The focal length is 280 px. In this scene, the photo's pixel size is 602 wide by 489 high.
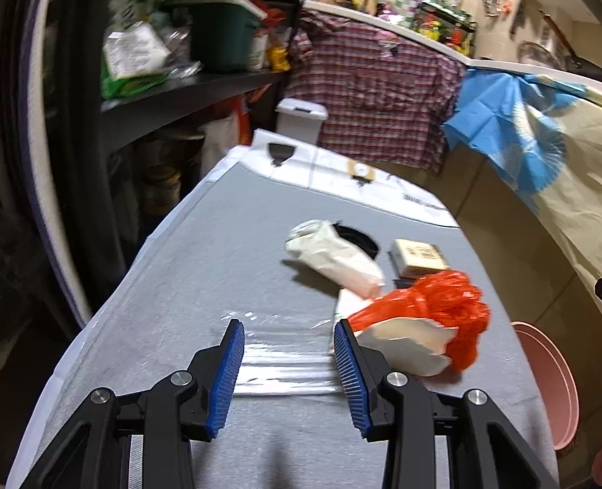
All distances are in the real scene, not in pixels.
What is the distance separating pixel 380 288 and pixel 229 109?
695 millimetres

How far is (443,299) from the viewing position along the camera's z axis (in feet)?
0.688

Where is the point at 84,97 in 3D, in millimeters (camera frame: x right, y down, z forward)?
(-146, -104, 126)

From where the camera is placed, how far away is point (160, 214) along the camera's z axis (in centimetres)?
49.9

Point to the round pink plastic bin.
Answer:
(548,382)

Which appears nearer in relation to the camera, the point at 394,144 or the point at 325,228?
the point at 325,228

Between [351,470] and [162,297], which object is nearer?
[351,470]

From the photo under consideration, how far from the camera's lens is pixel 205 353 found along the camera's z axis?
92 millimetres

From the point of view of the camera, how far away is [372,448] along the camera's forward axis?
15.7 cm

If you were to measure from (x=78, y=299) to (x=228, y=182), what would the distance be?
0.267 metres

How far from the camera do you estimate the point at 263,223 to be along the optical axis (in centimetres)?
34.8

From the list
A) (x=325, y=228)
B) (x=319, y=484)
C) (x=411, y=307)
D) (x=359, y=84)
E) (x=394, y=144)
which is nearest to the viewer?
(x=319, y=484)

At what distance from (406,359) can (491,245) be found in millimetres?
808

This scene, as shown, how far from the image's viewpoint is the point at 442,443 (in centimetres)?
16.2

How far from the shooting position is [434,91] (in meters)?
1.022

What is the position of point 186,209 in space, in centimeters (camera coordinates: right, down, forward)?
(-13.8, -4.3, 31.4)

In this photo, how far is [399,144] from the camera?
1.216 meters

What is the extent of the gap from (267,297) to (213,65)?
47.1 centimetres
